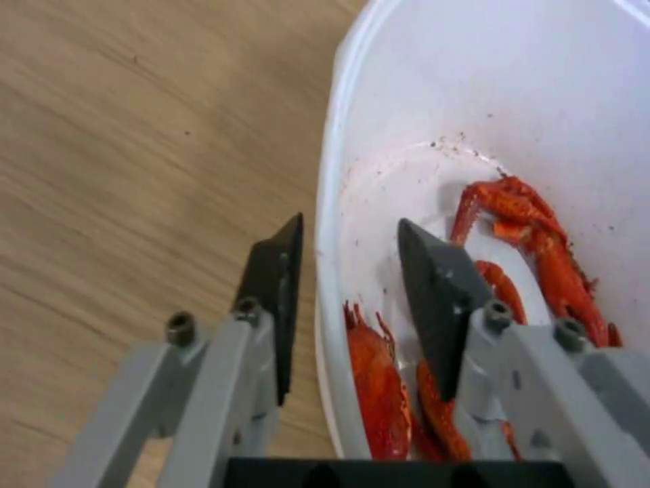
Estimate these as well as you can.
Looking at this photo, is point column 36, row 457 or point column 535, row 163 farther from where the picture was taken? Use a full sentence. Comparing how far point column 36, row 457 and point column 535, row 163 are from the camera, the farther is point column 535, row 163.
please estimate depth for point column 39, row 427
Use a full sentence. In camera coordinates, point column 39, row 427 has a depth of 5.5 inches.
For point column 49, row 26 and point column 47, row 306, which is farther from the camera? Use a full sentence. Between point column 49, row 26 and point column 47, row 306, the one lying at greater depth is point column 49, row 26.
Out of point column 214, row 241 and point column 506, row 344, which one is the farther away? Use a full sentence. Between point column 214, row 241 and point column 506, row 344, the more distant from the lens is point column 214, row 241.
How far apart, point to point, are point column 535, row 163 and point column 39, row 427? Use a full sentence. The Euclidean distance from point column 535, row 163 to point column 39, row 427 measures 11.1 inches.
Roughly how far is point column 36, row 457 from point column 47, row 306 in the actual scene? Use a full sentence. distance from point column 36, row 457 to point column 47, row 306 is roughly 1.9 inches
